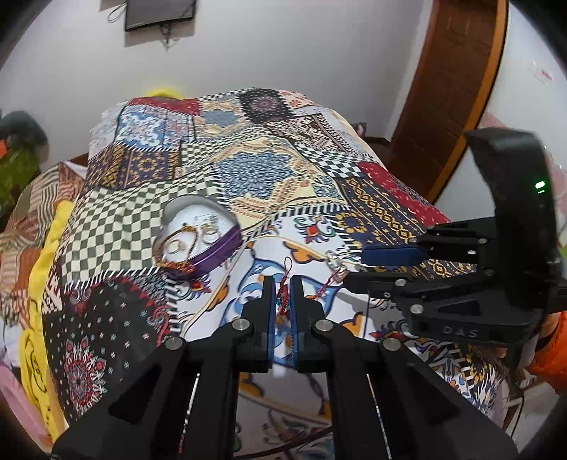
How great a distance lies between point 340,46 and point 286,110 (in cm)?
114.3

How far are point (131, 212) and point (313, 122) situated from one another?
56.5 centimetres

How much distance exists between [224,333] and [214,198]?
247 mm

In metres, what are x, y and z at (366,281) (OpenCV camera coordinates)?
(0.060, 0.039, 0.148)

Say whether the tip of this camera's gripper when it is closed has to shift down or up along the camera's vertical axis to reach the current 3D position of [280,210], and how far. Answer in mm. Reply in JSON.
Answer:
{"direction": "up", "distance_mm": 56}

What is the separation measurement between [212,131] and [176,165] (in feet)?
0.644

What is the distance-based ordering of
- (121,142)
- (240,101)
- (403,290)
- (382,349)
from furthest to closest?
(240,101) → (121,142) → (403,290) → (382,349)

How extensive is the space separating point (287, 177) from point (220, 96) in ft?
2.019

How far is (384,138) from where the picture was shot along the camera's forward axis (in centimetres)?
203.9

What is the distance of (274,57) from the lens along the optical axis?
42.97 inches

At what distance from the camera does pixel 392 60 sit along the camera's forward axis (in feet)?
4.332

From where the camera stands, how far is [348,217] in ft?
0.865

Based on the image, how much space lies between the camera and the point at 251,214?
11.13 inches

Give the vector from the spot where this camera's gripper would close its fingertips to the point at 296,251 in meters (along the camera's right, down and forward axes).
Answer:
(0.012, -0.012, 0.082)

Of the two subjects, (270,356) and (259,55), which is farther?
(259,55)

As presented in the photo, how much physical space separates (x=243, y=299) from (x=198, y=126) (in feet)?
1.747

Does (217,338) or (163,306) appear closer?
(217,338)

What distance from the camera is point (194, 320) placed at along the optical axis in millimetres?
176

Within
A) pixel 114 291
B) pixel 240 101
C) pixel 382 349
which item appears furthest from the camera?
pixel 240 101

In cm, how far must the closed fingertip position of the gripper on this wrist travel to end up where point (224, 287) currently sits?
9.6

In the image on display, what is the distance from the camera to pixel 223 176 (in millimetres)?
322

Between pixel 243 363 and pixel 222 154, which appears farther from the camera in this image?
pixel 222 154

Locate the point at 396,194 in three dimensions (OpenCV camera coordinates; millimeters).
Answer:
(194, -59, 341)

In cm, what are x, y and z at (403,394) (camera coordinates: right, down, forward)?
(3.4, 4.8, 4.2)

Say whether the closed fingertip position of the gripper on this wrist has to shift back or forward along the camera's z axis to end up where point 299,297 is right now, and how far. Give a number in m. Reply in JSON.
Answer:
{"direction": "back", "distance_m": 0.029}

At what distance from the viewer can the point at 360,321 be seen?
15.9 cm

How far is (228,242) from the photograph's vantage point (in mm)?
227
